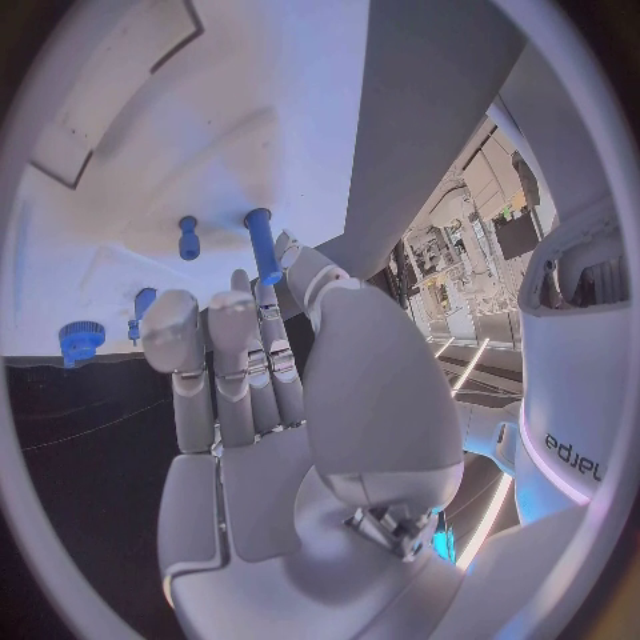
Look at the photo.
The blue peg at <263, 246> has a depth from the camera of 11.4 cm.
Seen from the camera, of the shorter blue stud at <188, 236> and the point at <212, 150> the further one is the shorter blue stud at <188, 236>.
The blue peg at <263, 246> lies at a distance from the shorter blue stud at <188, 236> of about 4.8 cm.
